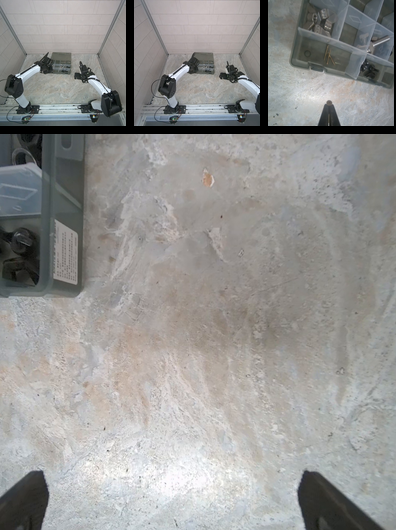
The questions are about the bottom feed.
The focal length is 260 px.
Operator: What is the forward (approach-axis) distance from the jaw tips to the case at pixel x=67, y=190? In cm, please. Just the number.
Robot: 13.6
Operator: Shift the hand to face the case at pixel x=67, y=190: how much over and up or down? In cm, please. Just the number. Count left and down as positive.
Robot: +6.8, -9.2
